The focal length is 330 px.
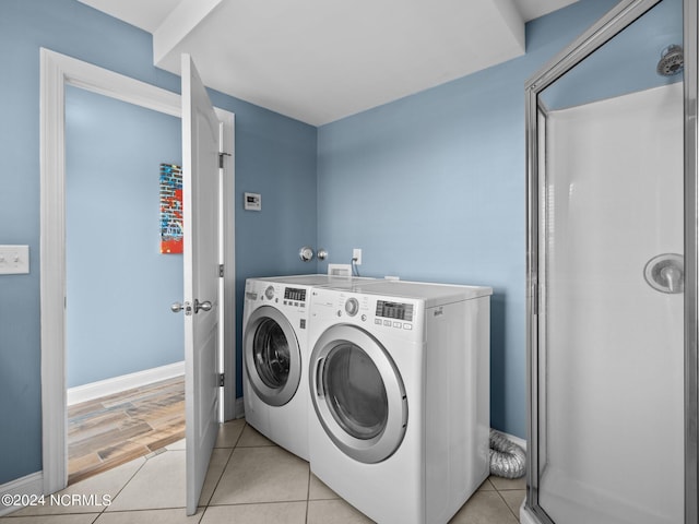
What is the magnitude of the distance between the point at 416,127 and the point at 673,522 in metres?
2.14

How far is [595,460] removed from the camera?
1.23 meters

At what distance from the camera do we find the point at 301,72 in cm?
201

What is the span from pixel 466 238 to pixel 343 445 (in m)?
1.31

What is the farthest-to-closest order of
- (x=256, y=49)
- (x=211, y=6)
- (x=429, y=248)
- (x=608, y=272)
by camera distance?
(x=429, y=248), (x=256, y=49), (x=211, y=6), (x=608, y=272)

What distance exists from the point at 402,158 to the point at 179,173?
210 centimetres

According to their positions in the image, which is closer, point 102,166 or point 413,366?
point 413,366

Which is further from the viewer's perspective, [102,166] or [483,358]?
[102,166]

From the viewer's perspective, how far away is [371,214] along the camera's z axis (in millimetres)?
2475

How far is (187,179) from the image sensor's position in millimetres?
1398

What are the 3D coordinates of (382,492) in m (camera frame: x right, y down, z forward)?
(0.13, 0.92, 1.32)

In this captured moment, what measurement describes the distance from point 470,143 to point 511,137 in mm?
232

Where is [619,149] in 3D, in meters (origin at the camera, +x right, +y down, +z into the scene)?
(0.95, -0.40, 1.16)

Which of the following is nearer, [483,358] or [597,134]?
[597,134]

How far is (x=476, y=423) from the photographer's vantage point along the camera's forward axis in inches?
61.1

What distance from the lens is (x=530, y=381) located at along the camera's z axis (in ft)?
4.35

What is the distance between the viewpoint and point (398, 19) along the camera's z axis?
1536mm

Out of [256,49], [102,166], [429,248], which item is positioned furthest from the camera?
[102,166]

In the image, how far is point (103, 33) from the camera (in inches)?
65.9

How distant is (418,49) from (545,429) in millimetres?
1891

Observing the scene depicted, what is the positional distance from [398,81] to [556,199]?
129 centimetres

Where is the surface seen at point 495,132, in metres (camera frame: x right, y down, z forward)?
(0.82, -0.73, 1.86)

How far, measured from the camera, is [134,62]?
70.7 inches
